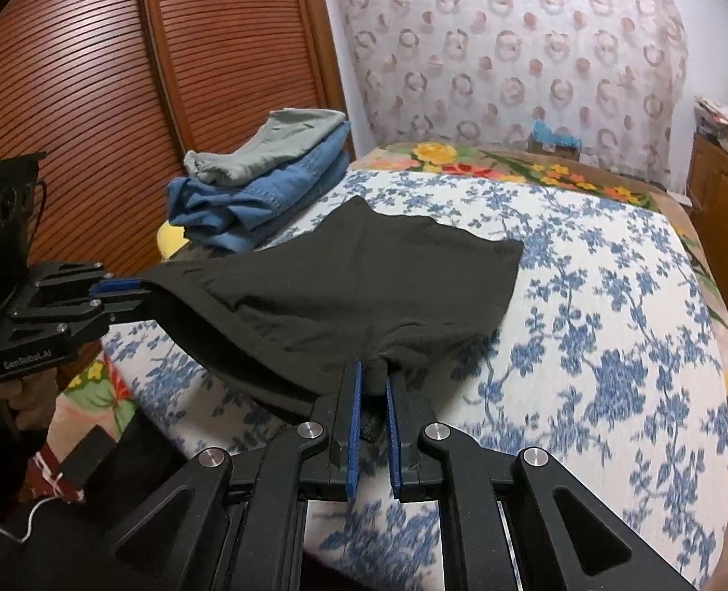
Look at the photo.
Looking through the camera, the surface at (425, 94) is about 72 in away.
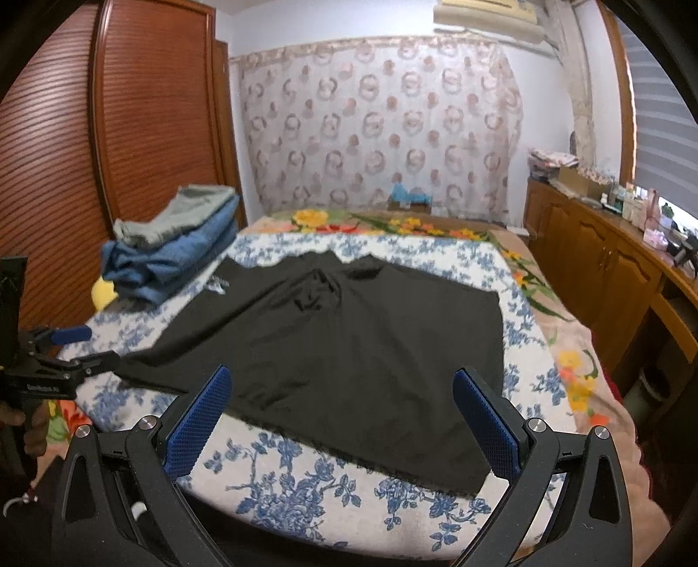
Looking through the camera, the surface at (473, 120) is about 61 in away.
